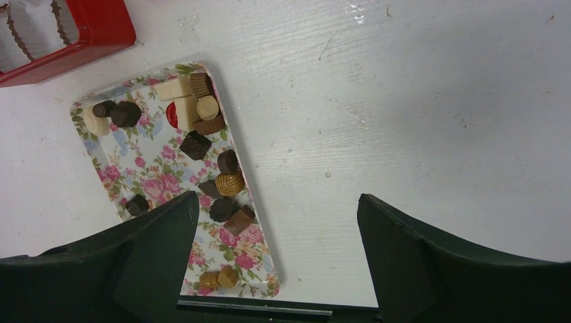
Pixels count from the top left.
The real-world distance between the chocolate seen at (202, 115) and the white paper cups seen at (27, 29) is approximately twenty-four centimetres.
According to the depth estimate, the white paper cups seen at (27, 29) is thirty-three centimetres from the camera.
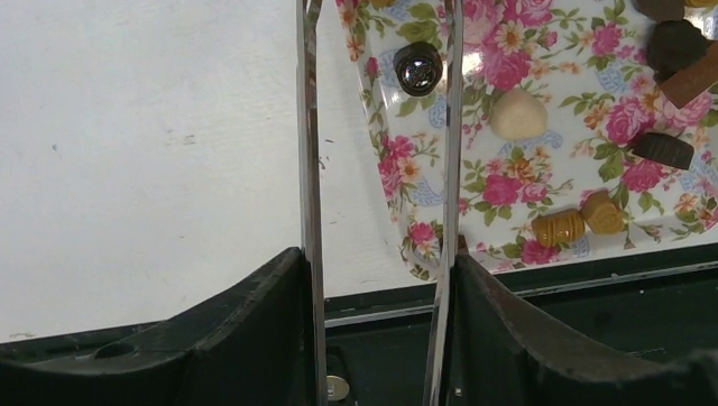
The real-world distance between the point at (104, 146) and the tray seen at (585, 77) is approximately thirty centimetres.
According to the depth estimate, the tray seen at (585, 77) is twenty-seven centimetres from the camera.
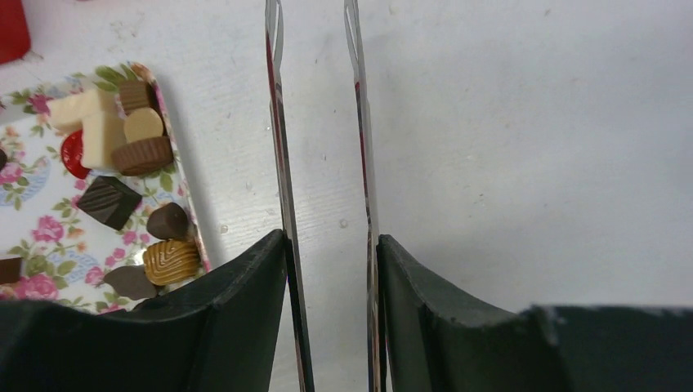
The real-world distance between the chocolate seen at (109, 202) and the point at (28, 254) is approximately seven centimetres.
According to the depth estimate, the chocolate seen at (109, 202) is twenty-one centimetres from the camera.
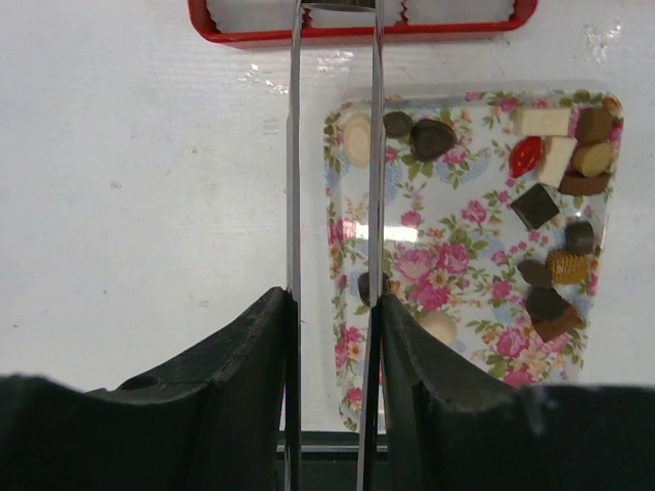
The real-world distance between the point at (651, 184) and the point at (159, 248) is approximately forty centimetres.
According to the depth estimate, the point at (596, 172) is thirty-one centimetres from the camera.
